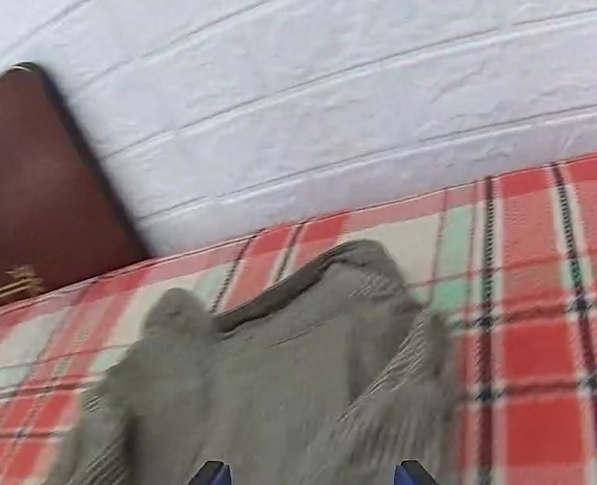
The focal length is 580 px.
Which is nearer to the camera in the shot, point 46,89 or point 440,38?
point 440,38

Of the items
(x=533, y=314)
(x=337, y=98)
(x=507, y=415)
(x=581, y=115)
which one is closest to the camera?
(x=507, y=415)

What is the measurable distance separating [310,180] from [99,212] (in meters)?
0.228

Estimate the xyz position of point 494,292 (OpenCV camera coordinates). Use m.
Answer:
(0.106, 0.025, 0.306)

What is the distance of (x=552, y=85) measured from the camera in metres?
0.409

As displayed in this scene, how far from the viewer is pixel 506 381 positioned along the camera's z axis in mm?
254

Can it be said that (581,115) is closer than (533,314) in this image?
No

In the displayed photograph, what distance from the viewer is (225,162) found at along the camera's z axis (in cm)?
53.4

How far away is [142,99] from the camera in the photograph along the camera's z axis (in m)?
0.521

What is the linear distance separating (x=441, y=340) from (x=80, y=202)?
1.435 feet

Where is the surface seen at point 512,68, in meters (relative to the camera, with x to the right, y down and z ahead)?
(0.159, -0.137, 0.414)

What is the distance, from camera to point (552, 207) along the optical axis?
0.344 meters

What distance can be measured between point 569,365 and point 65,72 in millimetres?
499

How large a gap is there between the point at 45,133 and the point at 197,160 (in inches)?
6.51

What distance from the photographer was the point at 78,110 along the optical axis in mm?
545

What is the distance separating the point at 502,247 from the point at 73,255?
1.569ft

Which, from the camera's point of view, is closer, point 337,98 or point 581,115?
point 581,115

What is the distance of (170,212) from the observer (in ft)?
1.912

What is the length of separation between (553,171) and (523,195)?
0.116 ft

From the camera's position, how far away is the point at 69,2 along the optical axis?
0.481 meters

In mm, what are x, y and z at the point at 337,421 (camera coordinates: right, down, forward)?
(17, 76, 244)

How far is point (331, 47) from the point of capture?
0.448 m

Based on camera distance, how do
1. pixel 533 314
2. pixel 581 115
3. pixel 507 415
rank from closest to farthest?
pixel 507 415, pixel 533 314, pixel 581 115
